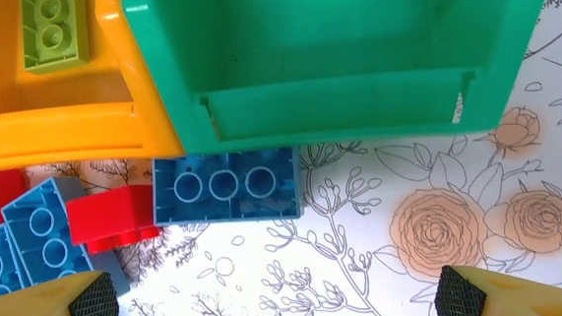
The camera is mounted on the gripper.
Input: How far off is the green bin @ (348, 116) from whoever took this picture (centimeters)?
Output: approx. 14.2 cm
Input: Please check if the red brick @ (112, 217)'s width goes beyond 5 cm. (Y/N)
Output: N
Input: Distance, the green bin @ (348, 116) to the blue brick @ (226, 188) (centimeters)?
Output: approx. 6.0 cm
